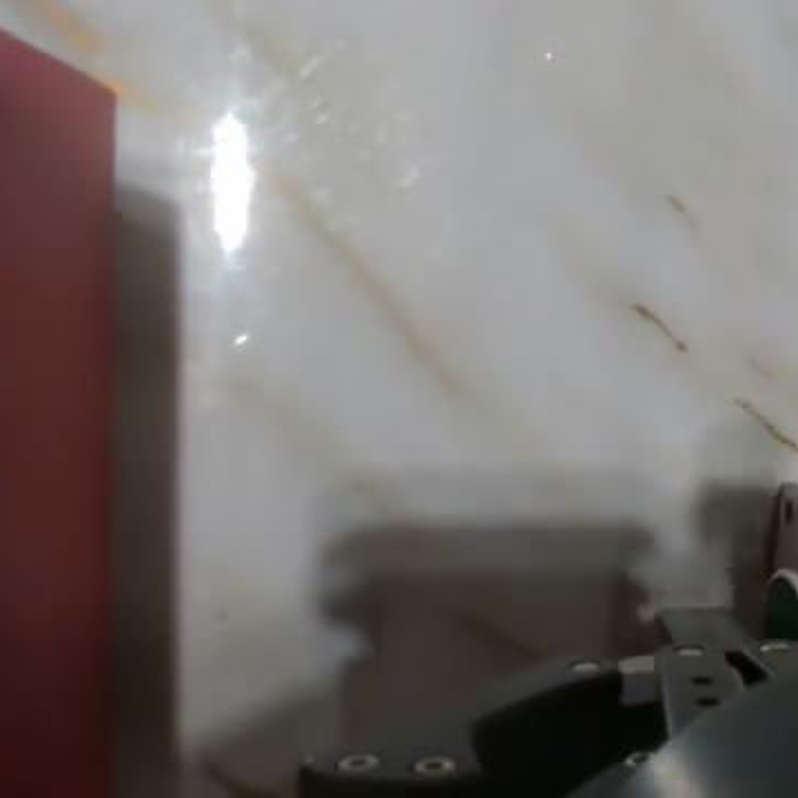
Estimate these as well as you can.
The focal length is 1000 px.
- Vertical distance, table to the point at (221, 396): 0.0 inches
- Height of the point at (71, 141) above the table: 0.8 inches
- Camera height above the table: 11.2 inches
